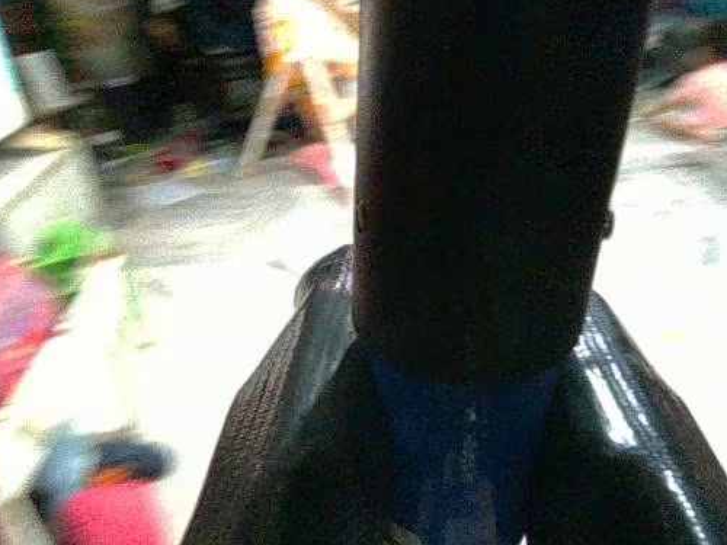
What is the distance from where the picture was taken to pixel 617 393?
0.06 m

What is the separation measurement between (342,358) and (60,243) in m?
1.02

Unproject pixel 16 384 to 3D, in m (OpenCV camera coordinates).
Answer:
(-0.433, 0.139, 0.758)

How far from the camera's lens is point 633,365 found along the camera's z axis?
6.3cm

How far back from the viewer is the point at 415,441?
0.07 metres

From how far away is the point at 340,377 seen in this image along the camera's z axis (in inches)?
2.42

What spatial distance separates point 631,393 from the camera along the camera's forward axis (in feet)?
0.20

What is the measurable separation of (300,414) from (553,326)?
2.6cm

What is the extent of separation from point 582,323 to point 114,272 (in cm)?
102.2

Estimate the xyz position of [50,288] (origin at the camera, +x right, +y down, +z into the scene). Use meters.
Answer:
(-0.453, 0.022, 0.867)

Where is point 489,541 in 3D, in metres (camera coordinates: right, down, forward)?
(0.015, 0.032, 0.072)

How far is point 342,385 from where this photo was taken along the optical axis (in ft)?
0.20

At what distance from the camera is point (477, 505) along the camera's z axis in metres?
0.07

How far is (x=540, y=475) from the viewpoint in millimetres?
68

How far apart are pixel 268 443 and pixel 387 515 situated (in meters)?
0.02

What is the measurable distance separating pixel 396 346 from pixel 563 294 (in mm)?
17

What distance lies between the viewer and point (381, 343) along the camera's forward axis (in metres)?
0.06

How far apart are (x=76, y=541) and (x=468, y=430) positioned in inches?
40.68
